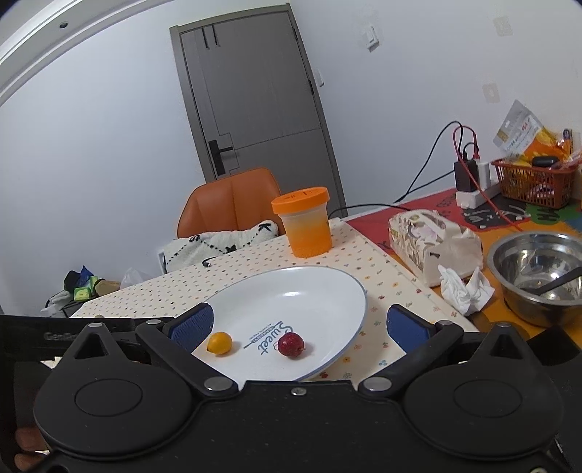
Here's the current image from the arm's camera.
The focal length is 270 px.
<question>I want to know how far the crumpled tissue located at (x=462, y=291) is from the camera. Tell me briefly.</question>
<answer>22.2 cm, roughly.</answer>
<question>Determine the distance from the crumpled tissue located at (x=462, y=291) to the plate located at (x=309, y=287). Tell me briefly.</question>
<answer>It comes to 18.0 cm.</answer>
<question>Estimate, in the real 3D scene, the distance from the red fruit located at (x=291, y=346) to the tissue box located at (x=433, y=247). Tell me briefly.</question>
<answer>roughly 18.4 cm</answer>
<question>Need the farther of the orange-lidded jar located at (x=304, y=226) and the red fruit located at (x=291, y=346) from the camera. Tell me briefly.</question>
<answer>The orange-lidded jar is more distant.</answer>
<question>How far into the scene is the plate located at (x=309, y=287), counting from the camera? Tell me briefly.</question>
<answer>I'd estimate 33.2 cm.</answer>
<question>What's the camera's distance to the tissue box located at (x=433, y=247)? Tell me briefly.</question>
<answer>The camera is 27.7 cm from the tissue box located at (x=433, y=247).</answer>
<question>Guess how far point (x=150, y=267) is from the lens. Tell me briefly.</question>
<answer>Depth: 173.8 cm.</answer>
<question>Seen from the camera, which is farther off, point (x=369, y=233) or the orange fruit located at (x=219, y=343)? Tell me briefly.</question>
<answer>That's point (x=369, y=233).</answer>
